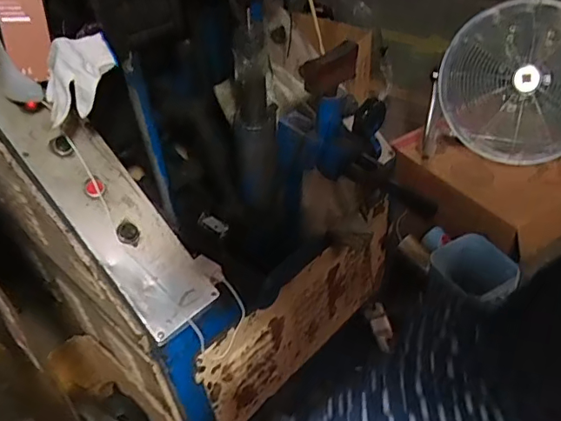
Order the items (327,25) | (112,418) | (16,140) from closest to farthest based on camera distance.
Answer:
(16,140), (112,418), (327,25)

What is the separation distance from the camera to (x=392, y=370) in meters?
0.320

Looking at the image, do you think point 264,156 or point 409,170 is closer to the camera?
point 264,156

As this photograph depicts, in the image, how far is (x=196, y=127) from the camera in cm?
103.2

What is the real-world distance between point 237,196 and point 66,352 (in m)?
0.512

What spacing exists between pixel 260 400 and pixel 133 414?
0.264 m

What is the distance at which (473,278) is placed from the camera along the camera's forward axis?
144.5cm

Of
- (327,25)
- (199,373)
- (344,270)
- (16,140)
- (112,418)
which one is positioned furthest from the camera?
(327,25)

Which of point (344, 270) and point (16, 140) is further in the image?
point (344, 270)

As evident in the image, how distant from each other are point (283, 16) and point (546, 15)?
967 mm

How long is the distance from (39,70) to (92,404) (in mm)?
680

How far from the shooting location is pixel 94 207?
0.836 meters

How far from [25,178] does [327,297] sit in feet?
2.140

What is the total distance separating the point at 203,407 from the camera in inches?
38.20

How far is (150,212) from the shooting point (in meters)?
0.874

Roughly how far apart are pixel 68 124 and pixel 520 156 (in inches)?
57.27

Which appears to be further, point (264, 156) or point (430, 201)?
point (430, 201)

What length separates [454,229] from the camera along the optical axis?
5.883ft

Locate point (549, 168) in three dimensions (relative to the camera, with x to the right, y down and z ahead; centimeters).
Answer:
(93.1, -14.6, 171.9)

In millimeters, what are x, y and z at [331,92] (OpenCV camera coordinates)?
(75, -171, 724)

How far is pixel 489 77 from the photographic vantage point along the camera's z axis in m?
1.657

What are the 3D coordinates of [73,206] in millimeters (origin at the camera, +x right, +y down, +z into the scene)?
(-331, -7, 821)
